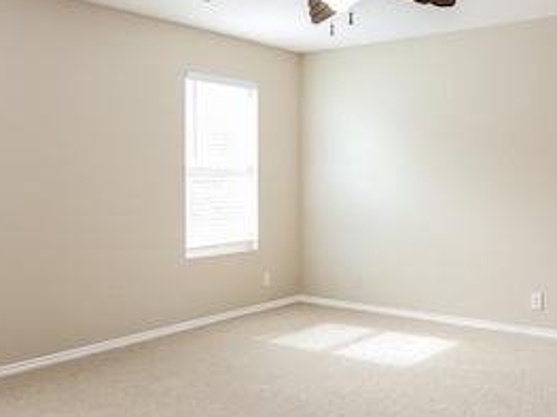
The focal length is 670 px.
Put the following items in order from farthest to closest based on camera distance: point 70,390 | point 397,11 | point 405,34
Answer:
point 405,34
point 397,11
point 70,390

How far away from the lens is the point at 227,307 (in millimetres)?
5886

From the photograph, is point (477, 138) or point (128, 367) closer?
point (128, 367)

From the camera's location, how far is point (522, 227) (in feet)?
17.2

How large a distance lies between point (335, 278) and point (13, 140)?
3.25m

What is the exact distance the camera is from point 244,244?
609cm

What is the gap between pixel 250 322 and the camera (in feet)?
18.6

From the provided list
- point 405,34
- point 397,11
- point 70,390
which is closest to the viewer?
point 70,390

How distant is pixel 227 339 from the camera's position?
512 centimetres

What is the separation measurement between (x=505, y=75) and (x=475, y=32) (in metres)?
0.44

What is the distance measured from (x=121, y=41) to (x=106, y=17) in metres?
0.19

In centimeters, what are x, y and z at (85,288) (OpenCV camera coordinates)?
(-135, 56, 476)

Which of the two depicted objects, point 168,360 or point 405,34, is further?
point 405,34

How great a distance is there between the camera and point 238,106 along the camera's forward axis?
6.01 metres

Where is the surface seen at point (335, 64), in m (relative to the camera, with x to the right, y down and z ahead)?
(0.55, -1.37, 6.27)

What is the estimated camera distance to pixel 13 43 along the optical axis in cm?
428

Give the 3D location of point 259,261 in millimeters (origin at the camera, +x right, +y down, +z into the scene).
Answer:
(-169, 482, 6183)

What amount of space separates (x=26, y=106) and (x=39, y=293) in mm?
1226

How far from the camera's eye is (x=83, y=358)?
4661 mm

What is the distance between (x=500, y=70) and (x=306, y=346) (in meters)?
2.66

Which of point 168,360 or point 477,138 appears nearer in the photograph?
point 168,360

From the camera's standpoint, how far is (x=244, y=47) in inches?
233

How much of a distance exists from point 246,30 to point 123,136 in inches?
55.2
